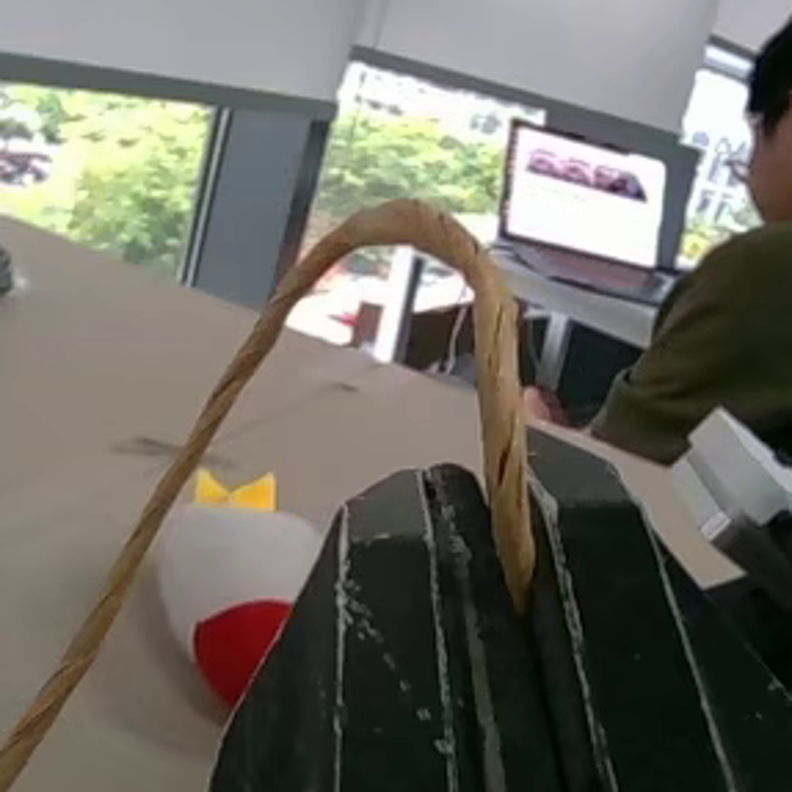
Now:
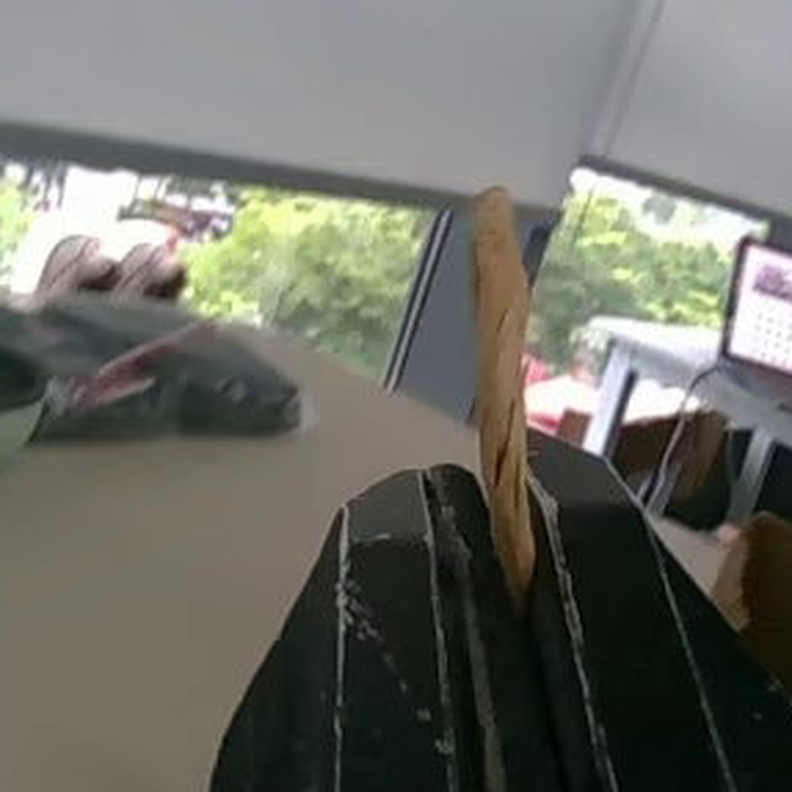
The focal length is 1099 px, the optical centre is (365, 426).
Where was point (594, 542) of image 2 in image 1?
on the gripper
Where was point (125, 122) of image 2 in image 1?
out of view
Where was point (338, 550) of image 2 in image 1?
on the gripper
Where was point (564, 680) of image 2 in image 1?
on the gripper
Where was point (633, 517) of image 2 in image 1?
on the gripper
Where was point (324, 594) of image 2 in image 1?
on the gripper
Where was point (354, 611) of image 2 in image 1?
on the gripper
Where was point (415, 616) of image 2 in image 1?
on the gripper
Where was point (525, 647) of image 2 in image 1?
on the gripper
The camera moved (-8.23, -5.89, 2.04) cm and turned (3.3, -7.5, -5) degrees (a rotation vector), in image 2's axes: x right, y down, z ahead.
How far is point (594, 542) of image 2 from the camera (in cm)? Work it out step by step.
In image 1: it moves with the camera, so can't triangulate
Depth by eye: about 7.0 cm
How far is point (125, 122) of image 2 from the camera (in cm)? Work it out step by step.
In image 1: out of view, so can't triangulate
Depth by eye: about 92.2 cm
